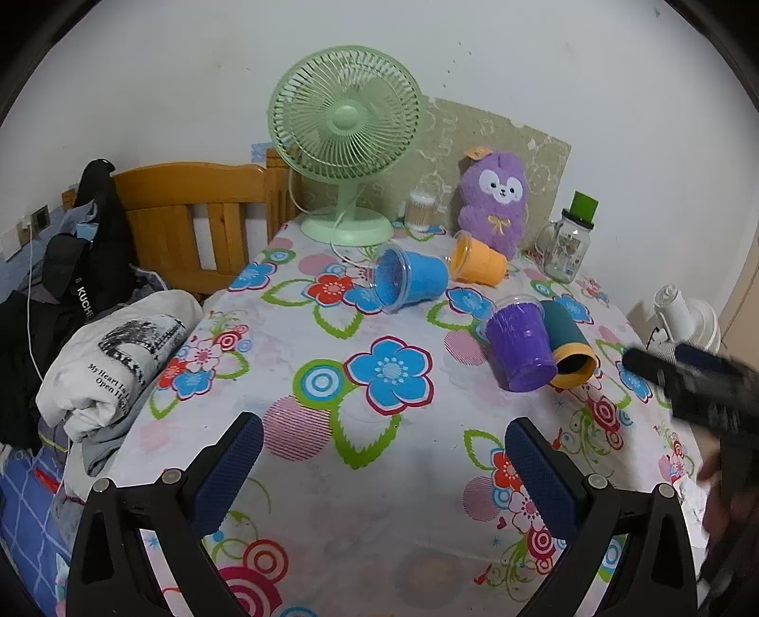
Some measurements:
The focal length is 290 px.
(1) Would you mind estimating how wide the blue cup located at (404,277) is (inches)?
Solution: about 3.7in
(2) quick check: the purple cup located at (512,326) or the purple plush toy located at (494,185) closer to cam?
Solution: the purple cup
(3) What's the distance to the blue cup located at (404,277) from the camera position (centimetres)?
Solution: about 30.9cm
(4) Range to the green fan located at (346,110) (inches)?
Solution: about 11.6in
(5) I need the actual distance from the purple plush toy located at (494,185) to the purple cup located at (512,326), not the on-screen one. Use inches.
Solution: about 13.4in
